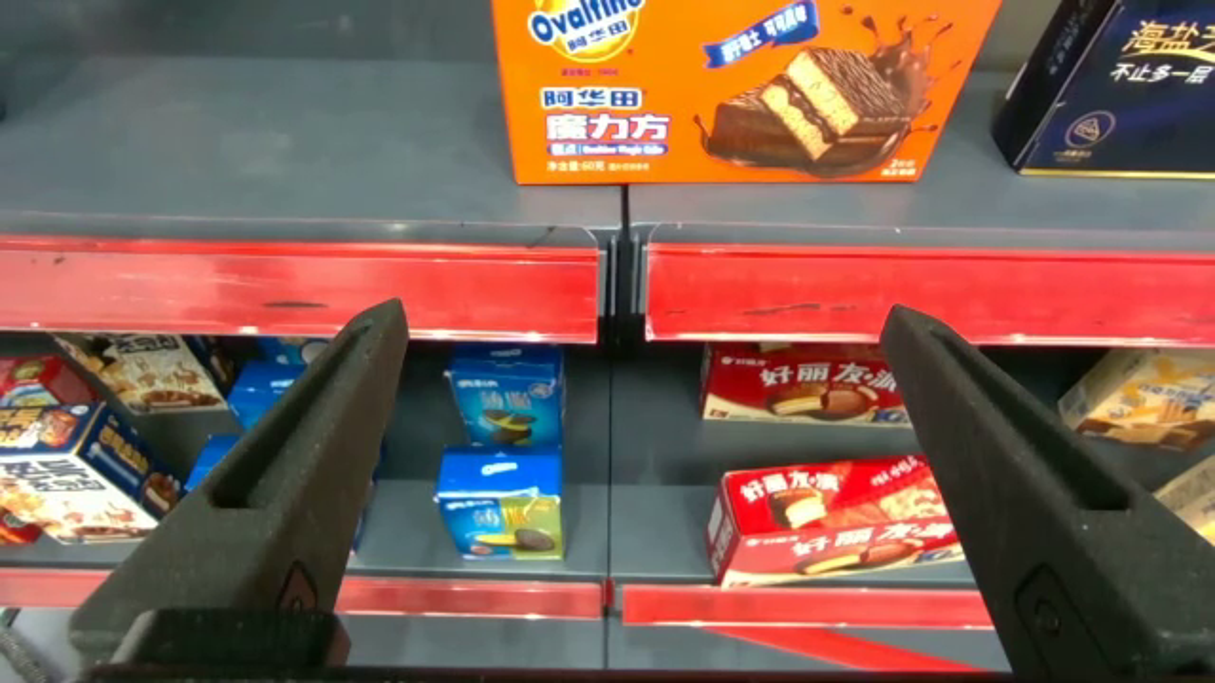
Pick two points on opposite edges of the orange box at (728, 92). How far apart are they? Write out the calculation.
Actual size: about 17.0 cm
Endpoints: (504, 92), (957, 92)
Size in pixels = 957 - 504 = 453 px
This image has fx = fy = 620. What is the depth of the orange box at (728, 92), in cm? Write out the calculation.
Depth = focal length * actual size / size in pixels = 620 * 17.0 / 453 = 23.3 cm
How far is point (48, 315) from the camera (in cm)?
26.3
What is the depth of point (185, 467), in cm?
59.1
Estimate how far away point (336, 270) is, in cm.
25.0
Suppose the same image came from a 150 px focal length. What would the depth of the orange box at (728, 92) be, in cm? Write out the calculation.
Depth = focal length * actual size / size in pixels = 150 * 17.0 / 453 = 5.6 cm
